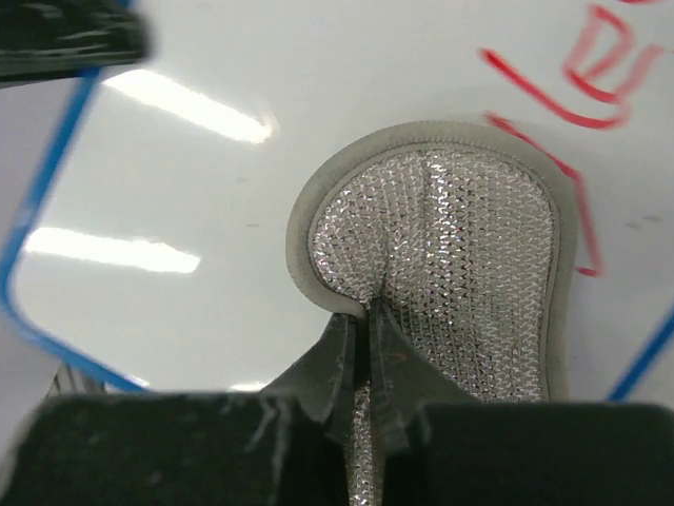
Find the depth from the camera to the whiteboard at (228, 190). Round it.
0.17 metres
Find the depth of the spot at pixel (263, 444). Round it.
0.03 metres
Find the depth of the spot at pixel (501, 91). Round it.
0.16 metres
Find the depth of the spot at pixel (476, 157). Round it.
0.14 metres
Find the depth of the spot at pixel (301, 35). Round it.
0.16 metres
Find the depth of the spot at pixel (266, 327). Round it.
0.18 metres
